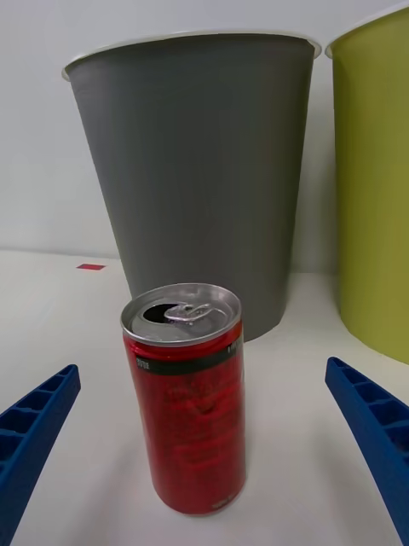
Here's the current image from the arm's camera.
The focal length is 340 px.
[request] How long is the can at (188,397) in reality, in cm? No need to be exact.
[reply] 11 cm end to end.
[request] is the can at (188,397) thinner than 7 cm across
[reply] Yep
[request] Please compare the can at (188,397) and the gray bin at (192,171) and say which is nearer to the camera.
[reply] the can
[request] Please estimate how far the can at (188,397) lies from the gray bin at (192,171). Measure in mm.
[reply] roughly 150 mm
